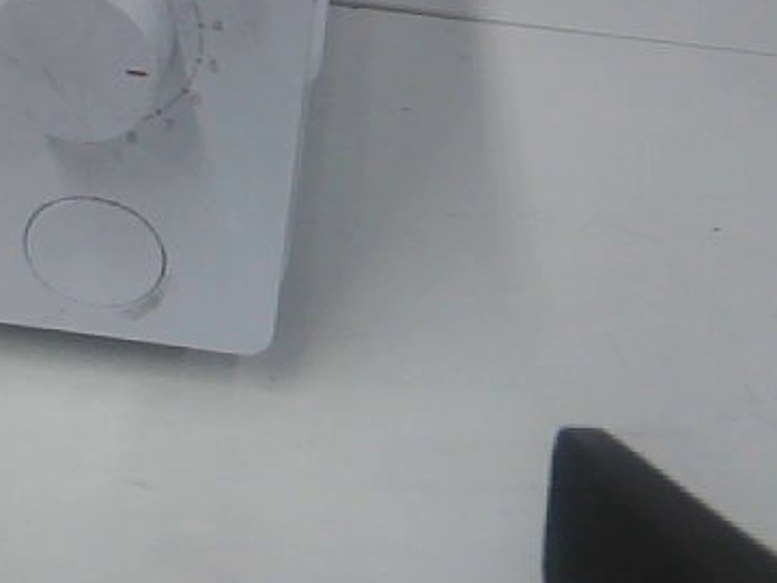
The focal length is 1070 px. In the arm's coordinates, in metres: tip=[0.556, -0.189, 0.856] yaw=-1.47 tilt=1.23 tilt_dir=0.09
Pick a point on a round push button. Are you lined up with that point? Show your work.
Round push button: pixel (95, 254)
Spot straight below the gripper: below the picture
Offset right in the picture ≈ -0.033 m
Offset up in the picture ≈ 0.127 m
Picture right, in the arm's axes = (cos(yaw), sin(yaw)) = (cos(-1.47), sin(-1.47)) = (0.101, -0.995)
Picture up, in the arm's axes = (-sin(yaw), cos(yaw)) = (0.995, 0.101)
Move = offset right * picture right + offset up * picture up = -0.033 * (0.101, -0.995) + 0.127 * (0.995, 0.101) = (0.123, 0.046) m
New position = tip + move = (0.556, -0.189) + (0.123, 0.046) = (0.679, -0.143) m
Length of the move = sqrt(0.123^2 + 0.046^2) = 0.131 m
Lined up (within 0.02 m)? 0.131 >= 0.02, so no
